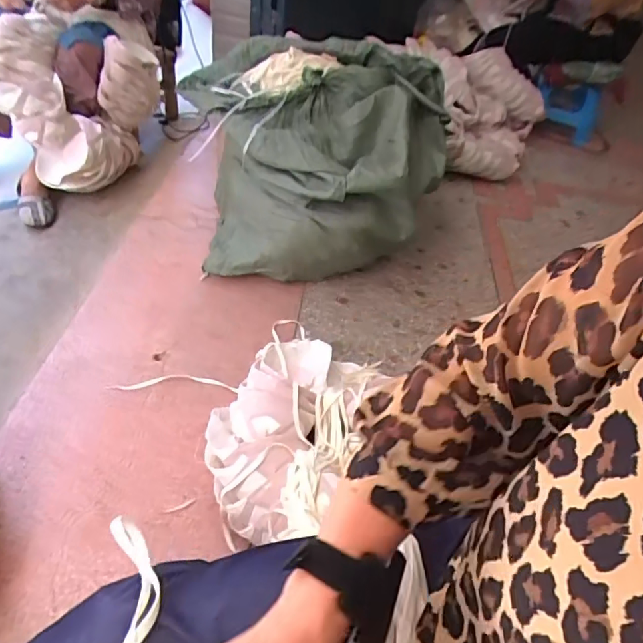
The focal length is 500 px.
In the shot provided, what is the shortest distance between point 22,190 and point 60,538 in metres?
1.007

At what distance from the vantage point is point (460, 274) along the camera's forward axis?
1.546m

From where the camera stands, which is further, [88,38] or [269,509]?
[88,38]

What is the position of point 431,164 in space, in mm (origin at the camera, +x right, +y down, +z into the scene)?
(277, -394, 1269)

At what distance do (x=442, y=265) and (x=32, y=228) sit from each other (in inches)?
46.86

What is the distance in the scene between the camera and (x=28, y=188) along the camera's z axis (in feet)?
4.613

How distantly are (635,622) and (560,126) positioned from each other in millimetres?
2587

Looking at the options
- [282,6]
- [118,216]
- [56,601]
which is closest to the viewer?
[56,601]

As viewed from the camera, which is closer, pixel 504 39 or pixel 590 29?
pixel 590 29

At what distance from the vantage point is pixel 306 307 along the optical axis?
1287 millimetres

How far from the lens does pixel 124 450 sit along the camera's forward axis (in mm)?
941

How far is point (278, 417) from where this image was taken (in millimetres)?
889

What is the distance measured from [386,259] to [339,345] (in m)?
0.358

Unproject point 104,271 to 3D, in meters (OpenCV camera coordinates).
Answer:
(-0.552, -0.128, 1.286)

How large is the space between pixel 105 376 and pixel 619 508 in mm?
1042

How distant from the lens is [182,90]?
130.5cm

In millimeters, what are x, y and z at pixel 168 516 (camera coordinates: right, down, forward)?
(-266, 339, 875)

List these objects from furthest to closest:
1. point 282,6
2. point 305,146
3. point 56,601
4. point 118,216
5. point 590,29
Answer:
point 590,29, point 282,6, point 118,216, point 305,146, point 56,601

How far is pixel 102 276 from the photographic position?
1.275 metres

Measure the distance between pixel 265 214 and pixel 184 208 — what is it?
0.390 meters

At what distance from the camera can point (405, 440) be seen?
1.009 ft

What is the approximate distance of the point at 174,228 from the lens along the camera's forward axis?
1450mm

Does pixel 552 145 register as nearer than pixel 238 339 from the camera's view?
No
